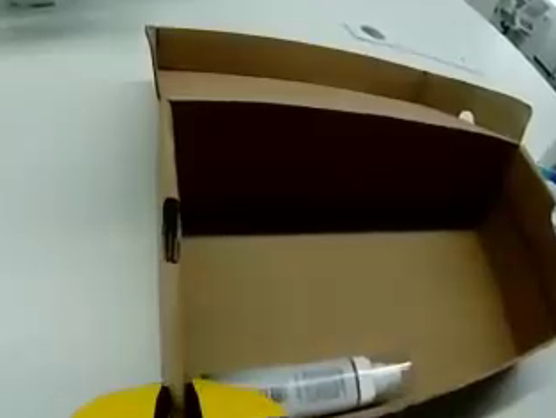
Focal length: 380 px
> At what distance from the camera does the point at (45, 254) appear? Round it.
Roughly 0.20 meters
> By how much does the camera's distance to the point at (105, 305) exceed its distance to the point at (38, 399)? Round it.
Roughly 0.04 meters
> what's the real distance the point at (45, 254) to the point at (38, 399)
Round it.
Roughly 0.09 meters
